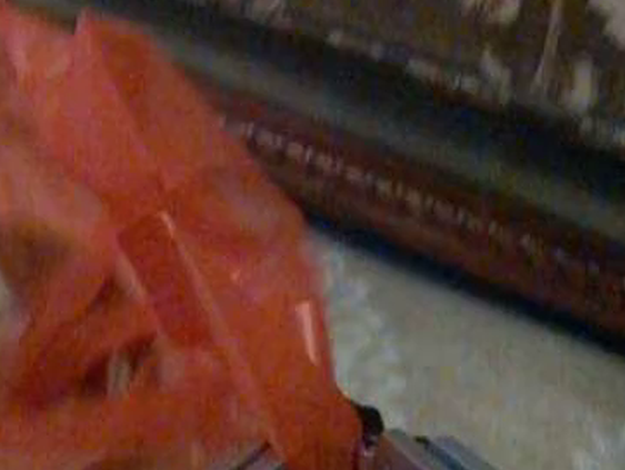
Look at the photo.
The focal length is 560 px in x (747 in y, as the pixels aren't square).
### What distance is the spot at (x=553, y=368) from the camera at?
The depth is 75.3cm.

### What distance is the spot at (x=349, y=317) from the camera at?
The depth is 74.7cm.

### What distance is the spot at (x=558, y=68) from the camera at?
The depth is 53.0cm.

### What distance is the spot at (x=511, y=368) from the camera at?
The depth is 73.8cm.

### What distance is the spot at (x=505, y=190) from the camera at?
The depth is 68.7cm.

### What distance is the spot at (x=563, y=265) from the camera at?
The depth is 69.5cm.

